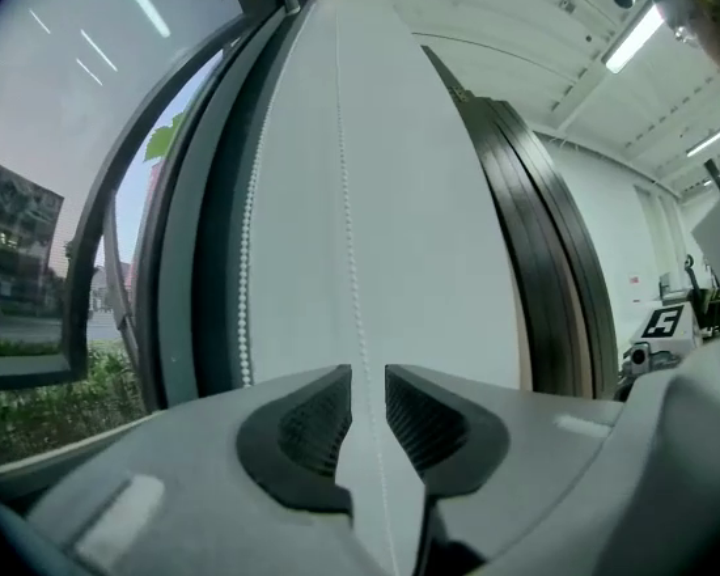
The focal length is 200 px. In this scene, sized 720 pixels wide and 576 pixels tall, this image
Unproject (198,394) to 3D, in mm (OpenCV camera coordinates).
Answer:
(-127, 86, 122)

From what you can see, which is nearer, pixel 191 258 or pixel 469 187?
pixel 191 258

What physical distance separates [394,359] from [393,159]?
0.192 metres

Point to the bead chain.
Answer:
[347, 203]

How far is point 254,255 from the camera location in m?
0.174

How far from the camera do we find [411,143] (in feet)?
0.581

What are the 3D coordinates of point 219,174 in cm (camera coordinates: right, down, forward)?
(-13.6, -10.6, 14.9)

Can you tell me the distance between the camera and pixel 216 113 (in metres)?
0.127

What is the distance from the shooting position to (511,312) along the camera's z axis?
15.6cm

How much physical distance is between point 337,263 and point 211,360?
0.135 m

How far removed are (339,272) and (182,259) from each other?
0.126 m

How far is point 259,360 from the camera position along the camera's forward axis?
166mm

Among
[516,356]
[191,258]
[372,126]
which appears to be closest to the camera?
[191,258]

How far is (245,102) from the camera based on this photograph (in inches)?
6.21

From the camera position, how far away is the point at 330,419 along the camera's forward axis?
88 millimetres

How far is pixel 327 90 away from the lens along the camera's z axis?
0.194m

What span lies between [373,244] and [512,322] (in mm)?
148

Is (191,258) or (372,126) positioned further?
(372,126)

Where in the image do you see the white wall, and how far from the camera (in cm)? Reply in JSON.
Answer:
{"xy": [435, 229], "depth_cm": 16.8}
